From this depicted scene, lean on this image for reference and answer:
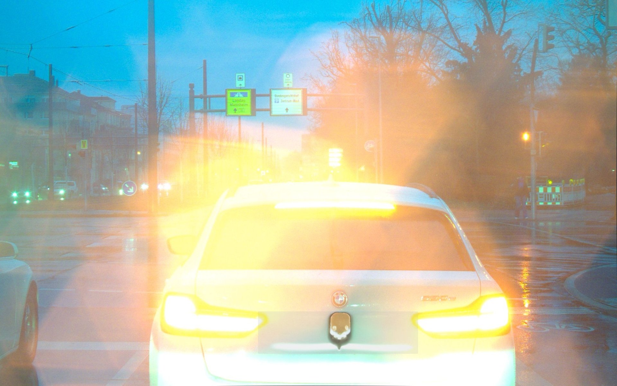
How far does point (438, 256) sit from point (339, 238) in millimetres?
446

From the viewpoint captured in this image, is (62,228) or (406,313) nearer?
(406,313)

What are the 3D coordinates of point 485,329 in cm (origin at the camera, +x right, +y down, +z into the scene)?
(79, 62, 488)

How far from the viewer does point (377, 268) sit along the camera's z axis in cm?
491

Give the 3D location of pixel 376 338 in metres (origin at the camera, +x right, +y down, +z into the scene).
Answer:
(0.31, 0.65, 4.85)

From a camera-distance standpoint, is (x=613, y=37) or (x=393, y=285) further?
(x=613, y=37)

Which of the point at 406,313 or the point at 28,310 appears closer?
the point at 406,313

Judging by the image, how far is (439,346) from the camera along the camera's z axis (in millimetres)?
4904

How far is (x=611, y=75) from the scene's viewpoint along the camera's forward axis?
16.5 metres

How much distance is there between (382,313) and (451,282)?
0.35 meters

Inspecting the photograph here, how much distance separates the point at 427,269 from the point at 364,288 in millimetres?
296

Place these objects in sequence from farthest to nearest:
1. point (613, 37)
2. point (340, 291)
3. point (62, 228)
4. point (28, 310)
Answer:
point (62, 228), point (613, 37), point (28, 310), point (340, 291)

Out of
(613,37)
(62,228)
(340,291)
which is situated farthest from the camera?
(62,228)

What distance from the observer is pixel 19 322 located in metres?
8.15

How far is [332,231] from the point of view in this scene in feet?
16.1

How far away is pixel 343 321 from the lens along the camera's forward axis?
4878 mm

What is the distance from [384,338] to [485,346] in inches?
17.7

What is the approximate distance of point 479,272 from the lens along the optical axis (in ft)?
16.3

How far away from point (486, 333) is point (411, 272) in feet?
1.38

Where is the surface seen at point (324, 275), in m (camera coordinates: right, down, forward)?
(0.08, 0.38, 4.89)

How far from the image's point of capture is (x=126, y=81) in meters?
49.0

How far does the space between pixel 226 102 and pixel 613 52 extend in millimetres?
53827

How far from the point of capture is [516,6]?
54.6 ft
